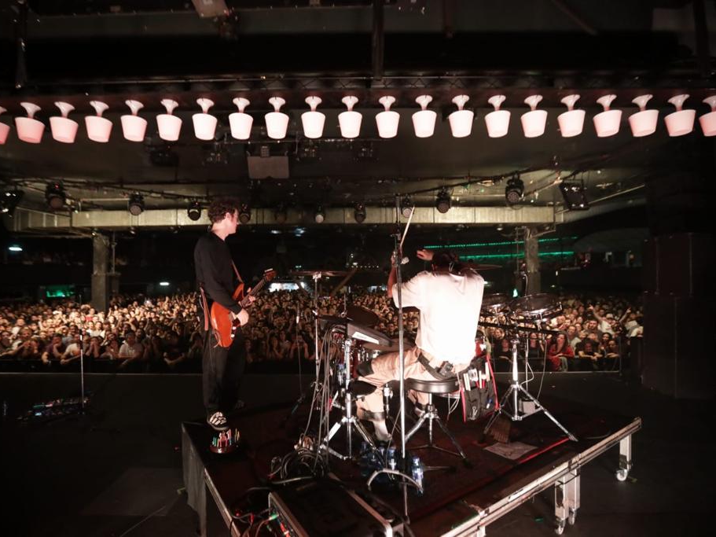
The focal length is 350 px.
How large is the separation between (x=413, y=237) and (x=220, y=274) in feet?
52.4

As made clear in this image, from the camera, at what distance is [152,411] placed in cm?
464

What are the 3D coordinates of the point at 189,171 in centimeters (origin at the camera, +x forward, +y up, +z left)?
(763, 216, 373)

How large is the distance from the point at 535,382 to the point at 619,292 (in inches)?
545

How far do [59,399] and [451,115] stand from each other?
6392 mm

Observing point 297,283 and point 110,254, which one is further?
point 110,254

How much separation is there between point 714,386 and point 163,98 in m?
7.91

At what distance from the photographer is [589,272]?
1779cm

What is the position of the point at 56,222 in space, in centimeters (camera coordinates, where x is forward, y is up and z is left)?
(1138, 153, 1014)

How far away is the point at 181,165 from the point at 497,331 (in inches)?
329

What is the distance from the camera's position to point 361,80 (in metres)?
2.89

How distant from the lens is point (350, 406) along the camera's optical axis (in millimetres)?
2653

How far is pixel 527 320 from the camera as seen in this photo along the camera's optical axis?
3280mm

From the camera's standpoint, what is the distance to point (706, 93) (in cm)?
310

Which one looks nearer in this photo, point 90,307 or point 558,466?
point 558,466

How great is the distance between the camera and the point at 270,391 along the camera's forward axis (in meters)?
5.48

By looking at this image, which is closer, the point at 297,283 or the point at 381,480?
the point at 381,480

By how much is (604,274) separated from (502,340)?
1230 cm

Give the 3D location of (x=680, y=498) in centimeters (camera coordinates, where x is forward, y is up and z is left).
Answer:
(303, -189, -264)

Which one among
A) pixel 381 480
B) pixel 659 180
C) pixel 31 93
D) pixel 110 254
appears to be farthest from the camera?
pixel 110 254

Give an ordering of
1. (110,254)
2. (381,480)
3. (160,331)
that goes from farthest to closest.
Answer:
(110,254)
(160,331)
(381,480)

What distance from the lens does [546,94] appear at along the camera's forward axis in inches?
119

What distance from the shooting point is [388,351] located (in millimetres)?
3204
